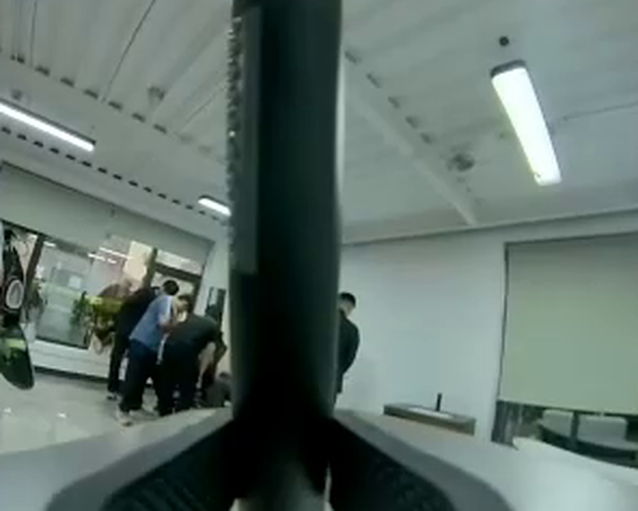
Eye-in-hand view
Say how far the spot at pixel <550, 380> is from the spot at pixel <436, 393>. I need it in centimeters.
Somewhere around 114.1 cm.

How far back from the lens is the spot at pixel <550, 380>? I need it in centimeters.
The camera is 262.1 cm from the spot at pixel <550, 380>.

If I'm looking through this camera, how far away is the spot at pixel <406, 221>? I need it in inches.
It's roughly 152.2 in from the lens.

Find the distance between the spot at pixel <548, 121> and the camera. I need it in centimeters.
Depth: 192.8 cm.

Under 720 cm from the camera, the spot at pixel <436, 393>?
Yes

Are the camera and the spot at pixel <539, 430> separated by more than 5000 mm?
No

